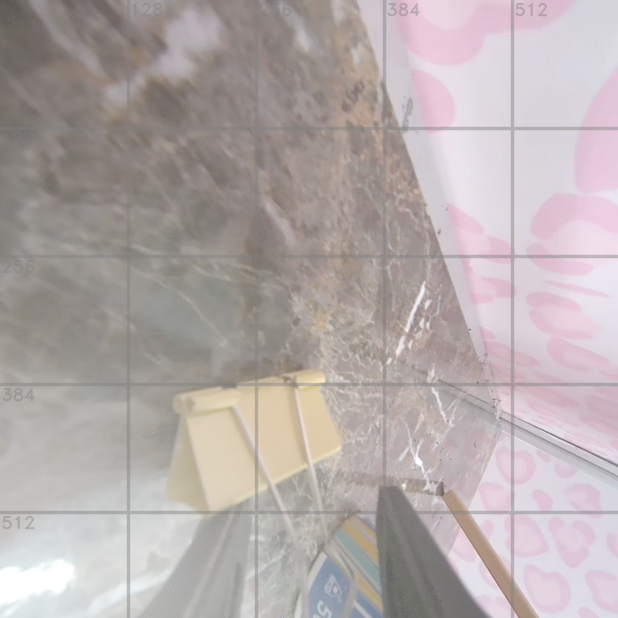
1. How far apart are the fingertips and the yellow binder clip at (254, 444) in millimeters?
roughly 24 millimeters
